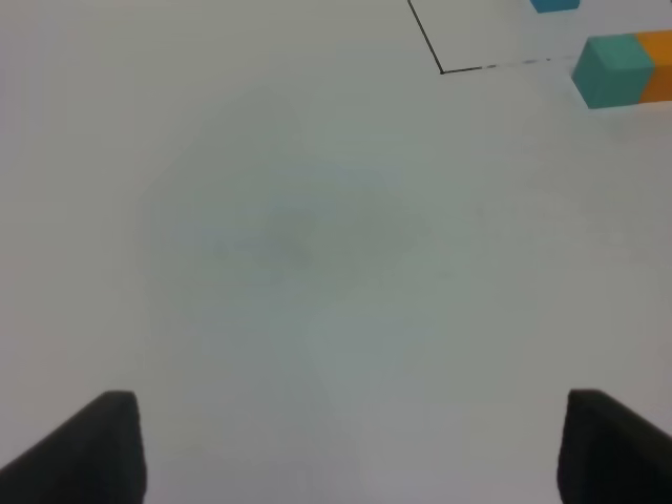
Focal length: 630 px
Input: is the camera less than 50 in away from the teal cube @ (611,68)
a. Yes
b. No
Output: a
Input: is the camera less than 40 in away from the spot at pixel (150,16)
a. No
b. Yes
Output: b
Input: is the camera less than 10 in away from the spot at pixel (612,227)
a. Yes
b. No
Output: b
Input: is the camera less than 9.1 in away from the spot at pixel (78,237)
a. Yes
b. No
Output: b
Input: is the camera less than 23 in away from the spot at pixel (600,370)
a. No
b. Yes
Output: b
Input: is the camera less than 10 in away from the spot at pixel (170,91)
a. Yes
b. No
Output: b
